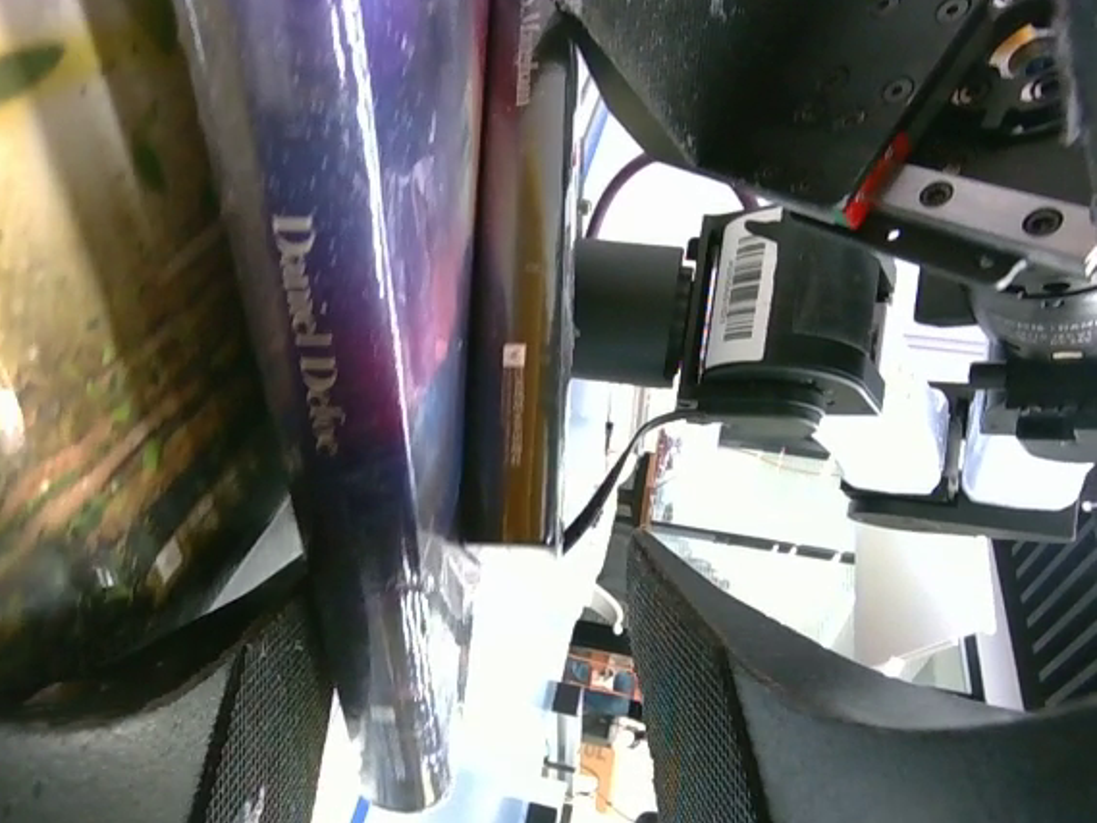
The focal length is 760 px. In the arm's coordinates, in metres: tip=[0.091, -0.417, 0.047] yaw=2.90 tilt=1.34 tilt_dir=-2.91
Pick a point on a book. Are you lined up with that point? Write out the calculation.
Book: pixel (336, 97)
Where the gripper would land if it went straight down: (477, 550)
Gap right in the image ≈ -0.058 m
Gap up in the image ≈ 0.080 m
Image right, in the arm's axes = (cos(yaw), sin(yaw)) = (cos(2.90), sin(2.90)) = (-0.971, 0.239)
Image up, in the arm's axes = (-sin(yaw), cos(yaw)) = (-0.239, -0.971)
Move = gap right * image right + gap up * image up = -0.058 * (-0.971, 0.239) + 0.080 * (-0.239, -0.971) = (0.037, -0.092) m
Target = tip + move = (0.091, -0.417) + (0.037, -0.092) = (0.128, -0.509) m
Length of the move = sqrt(0.037^2 + (-0.092)^2) = 0.099 m
Lined up (within 0.02 m)? 0.099 >= 0.02, so no
